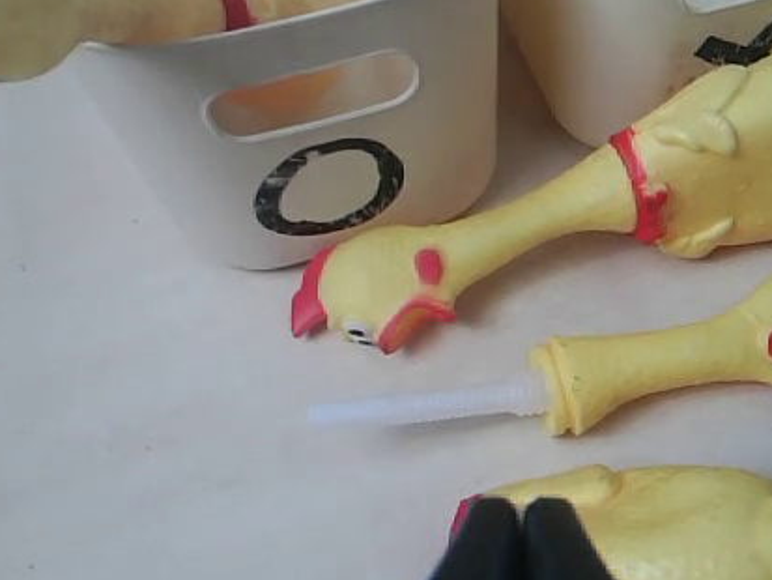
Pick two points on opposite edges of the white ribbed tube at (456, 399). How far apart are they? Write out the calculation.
Real size: about 9.6 cm
Edges: (308, 411), (545, 392)
Size in the image = sqrt((545 - 308)^2 + (411 - 392)^2) = 238 px
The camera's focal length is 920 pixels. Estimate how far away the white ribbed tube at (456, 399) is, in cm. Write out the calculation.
Depth = focal length * real size / size in the image = 920 * 9.6 / 238 = 37.1 cm
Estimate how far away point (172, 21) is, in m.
0.321
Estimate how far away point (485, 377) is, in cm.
39.6
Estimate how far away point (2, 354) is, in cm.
41.2
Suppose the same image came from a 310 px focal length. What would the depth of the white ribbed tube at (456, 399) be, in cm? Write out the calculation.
Depth = focal length * real size / size in the image = 310 * 9.6 / 238 = 12.5 cm
